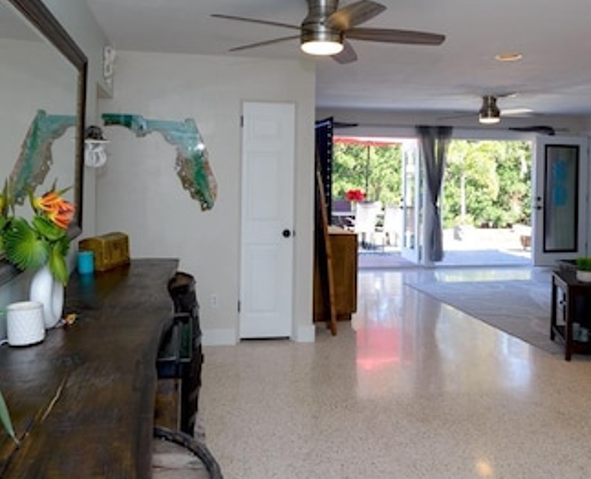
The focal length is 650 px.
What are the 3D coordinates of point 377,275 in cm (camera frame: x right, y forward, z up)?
(122, 937, -50)

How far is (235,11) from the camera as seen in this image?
12.6ft

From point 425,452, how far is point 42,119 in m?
2.34

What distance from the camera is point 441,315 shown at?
6.59 m

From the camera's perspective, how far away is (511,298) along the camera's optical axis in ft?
23.9

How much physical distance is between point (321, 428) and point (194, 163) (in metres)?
2.53

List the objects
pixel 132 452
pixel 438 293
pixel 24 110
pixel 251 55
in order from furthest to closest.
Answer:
pixel 438 293, pixel 251 55, pixel 24 110, pixel 132 452

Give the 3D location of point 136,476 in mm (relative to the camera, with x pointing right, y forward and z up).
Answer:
(-258, 1203, -396)

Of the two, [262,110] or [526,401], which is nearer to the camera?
[526,401]

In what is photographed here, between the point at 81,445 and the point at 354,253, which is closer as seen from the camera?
the point at 81,445

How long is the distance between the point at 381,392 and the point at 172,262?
1557mm

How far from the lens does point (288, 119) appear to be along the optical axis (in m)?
5.39

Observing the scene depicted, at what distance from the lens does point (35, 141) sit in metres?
2.60

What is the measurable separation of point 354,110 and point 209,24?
5522mm

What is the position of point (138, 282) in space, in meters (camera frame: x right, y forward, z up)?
(-0.74, 3.37, -0.20)

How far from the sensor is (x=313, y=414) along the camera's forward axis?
3922mm

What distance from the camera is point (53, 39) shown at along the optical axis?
276 cm

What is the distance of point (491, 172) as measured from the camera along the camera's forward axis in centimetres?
1361

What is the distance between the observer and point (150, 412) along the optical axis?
1560 mm

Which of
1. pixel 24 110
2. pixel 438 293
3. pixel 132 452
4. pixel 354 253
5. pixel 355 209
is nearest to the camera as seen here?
pixel 132 452

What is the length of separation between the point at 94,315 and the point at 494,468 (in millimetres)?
1936

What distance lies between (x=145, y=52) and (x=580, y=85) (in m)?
4.27

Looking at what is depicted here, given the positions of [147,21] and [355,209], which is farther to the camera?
[355,209]
